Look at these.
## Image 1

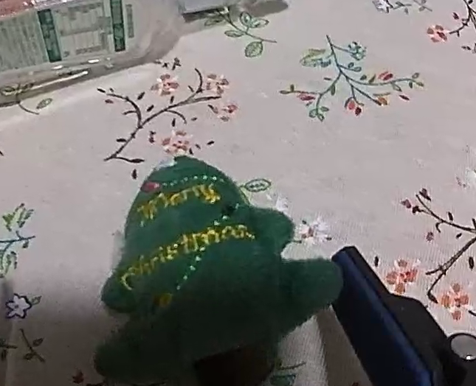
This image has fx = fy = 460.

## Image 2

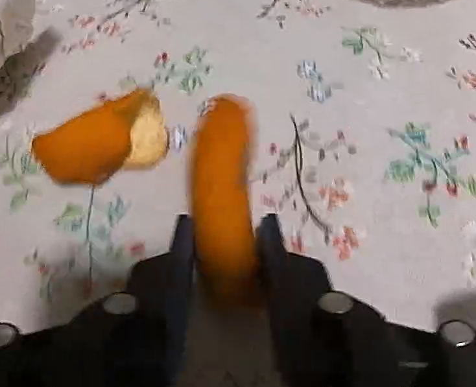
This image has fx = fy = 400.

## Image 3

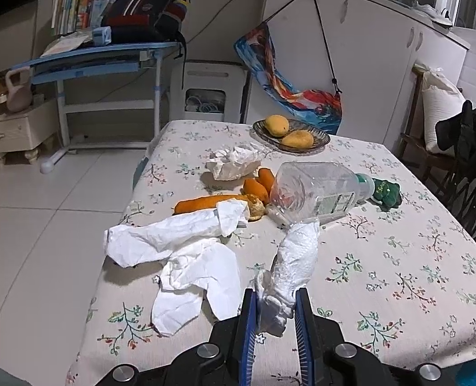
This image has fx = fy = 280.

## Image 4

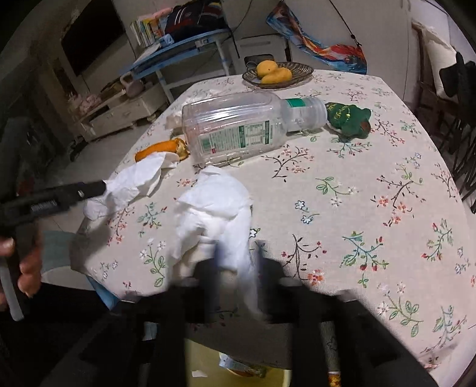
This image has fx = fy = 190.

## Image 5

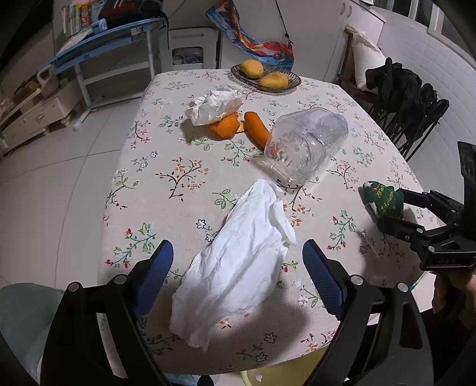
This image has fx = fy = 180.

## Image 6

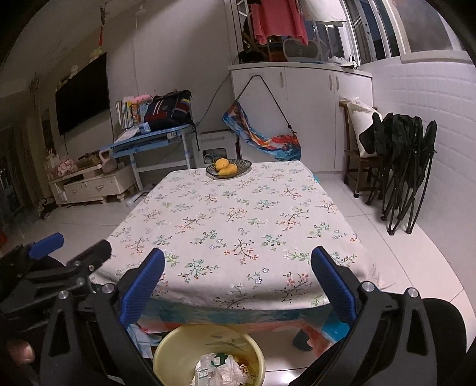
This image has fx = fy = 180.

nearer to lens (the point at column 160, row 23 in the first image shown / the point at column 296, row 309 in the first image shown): the point at column 296, row 309 in the first image shown
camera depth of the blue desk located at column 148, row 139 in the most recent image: 121 cm
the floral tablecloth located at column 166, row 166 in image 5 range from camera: 19 cm
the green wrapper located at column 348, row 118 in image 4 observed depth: 18 cm
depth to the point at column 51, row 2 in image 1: 13 cm
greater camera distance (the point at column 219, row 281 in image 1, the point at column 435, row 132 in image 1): the point at column 435, row 132 in image 1
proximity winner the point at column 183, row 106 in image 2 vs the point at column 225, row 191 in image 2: the point at column 225, row 191 in image 2
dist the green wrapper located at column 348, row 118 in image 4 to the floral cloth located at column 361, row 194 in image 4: 10 cm
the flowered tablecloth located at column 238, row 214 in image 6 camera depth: 38 cm
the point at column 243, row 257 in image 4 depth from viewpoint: 13 cm
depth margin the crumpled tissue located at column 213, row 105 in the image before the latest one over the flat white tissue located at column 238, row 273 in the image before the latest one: 6 cm
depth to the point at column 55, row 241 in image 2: 13 cm
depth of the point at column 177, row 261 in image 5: 13 cm
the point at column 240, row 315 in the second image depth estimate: 12 cm
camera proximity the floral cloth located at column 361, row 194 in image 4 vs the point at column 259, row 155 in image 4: the floral cloth located at column 361, row 194 in image 4
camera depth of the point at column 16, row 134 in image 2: 16 cm
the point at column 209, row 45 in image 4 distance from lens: 88 cm
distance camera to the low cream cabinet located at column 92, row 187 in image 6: 150 cm
